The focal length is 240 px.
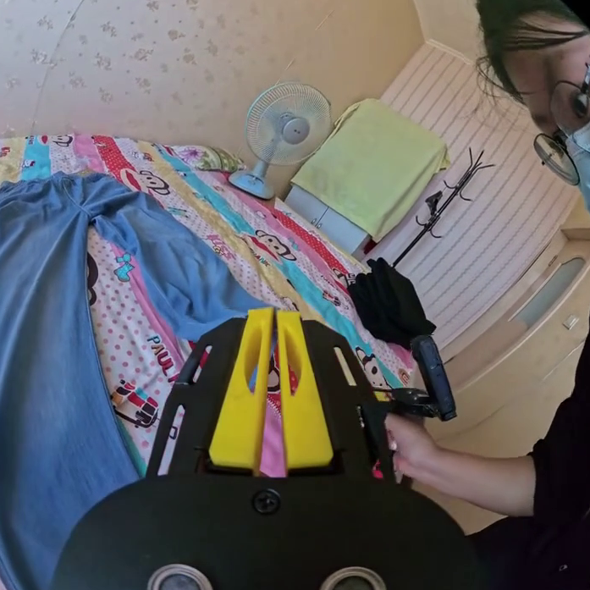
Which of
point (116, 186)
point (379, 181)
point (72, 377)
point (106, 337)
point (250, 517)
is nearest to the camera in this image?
point (250, 517)

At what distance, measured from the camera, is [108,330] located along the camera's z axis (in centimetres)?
31.1

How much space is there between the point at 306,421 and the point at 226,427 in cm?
2.5

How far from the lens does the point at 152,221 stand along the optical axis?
55.1 cm

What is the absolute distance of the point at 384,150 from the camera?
1.785m

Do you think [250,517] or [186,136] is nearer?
[250,517]

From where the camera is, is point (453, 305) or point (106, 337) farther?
point (453, 305)

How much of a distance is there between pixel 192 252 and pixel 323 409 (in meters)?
0.555

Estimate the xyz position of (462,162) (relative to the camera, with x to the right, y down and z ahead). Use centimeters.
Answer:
(151.4, -121.5, 167.7)

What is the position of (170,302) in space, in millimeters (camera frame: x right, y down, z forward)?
(-233, 11, 412)

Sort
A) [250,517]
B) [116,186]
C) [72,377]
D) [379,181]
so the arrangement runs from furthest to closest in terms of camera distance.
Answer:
[379,181] > [116,186] > [72,377] > [250,517]

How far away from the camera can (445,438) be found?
1.221m

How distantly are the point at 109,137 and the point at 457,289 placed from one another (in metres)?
2.712

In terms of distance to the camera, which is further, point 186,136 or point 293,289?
point 186,136

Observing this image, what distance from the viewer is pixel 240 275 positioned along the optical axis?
621 millimetres

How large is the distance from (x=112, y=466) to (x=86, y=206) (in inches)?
22.98

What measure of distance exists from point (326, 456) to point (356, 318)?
0.813 m

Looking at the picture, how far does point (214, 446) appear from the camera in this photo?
0.058 m

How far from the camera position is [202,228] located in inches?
27.17

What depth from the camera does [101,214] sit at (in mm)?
459

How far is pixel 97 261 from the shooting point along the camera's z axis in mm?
381

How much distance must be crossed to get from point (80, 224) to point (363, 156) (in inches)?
82.84

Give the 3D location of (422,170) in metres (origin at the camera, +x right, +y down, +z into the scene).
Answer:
(1.074, -1.050, 1.712)
